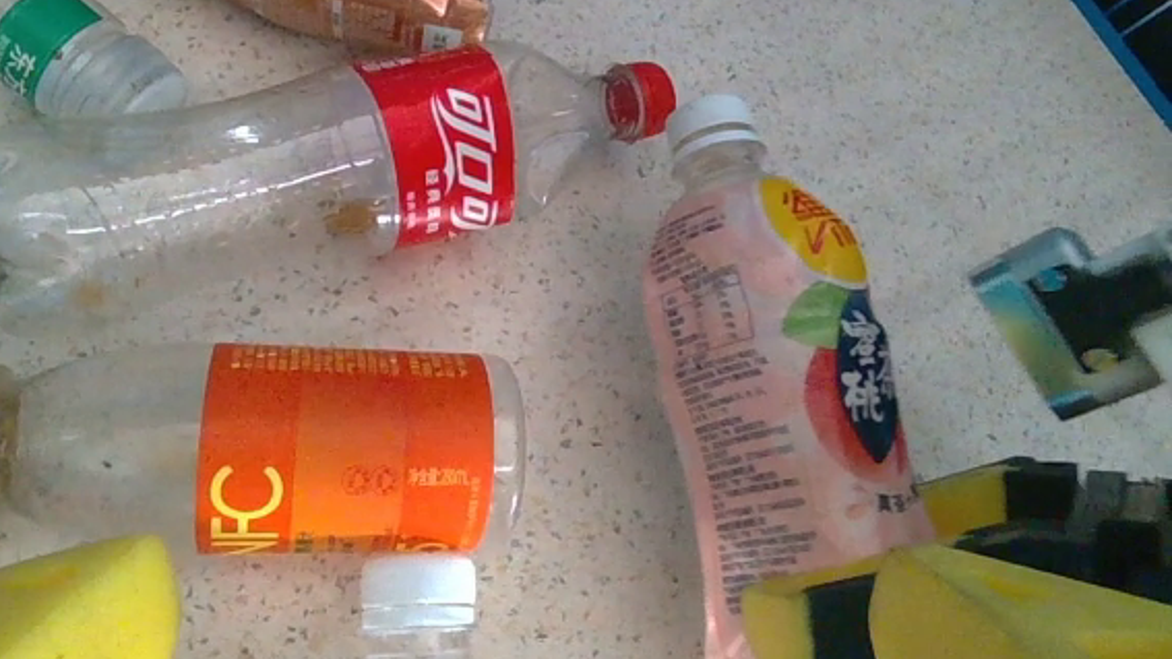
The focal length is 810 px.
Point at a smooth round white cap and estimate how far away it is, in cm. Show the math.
Location: (412, 589)
Opposite edges: (362, 592), (476, 592)
Size in pixels = 476 − 362 = 114 px
Actual size ≈ 3.1 cm
Depth = focal length × actual size ÷ size in pixels = 810 × 3.1 ÷ 114 = 22.0 cm
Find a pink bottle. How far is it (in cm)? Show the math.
Location: (769, 341)
Opposite edges: (681, 453), (897, 416)
Size in pixels = √((897 − 681)² + (453 − 416)²) = 219 px
Actual size ≈ 6.2 cm
Depth = focal length × actual size ÷ size in pixels = 810 × 6.2 ÷ 219 = 22.9 cm
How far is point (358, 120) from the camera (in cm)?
24.6
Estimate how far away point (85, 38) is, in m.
0.25
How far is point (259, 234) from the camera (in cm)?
23.7
